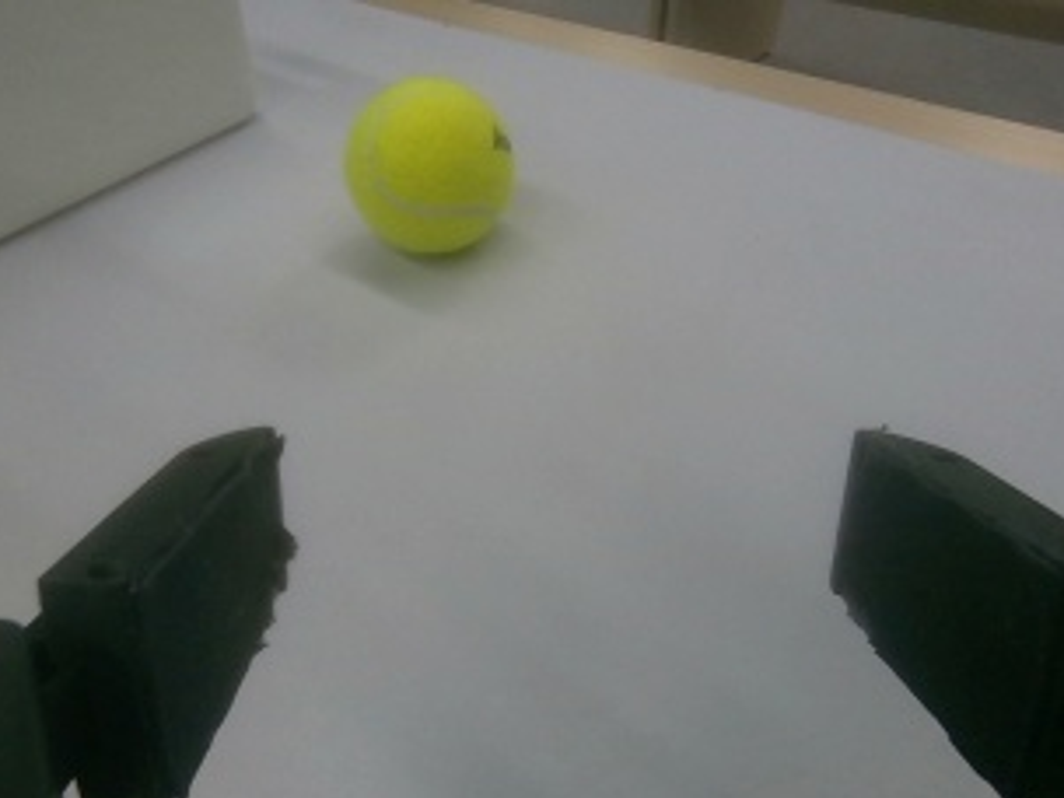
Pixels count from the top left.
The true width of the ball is 6.3 centimeters.
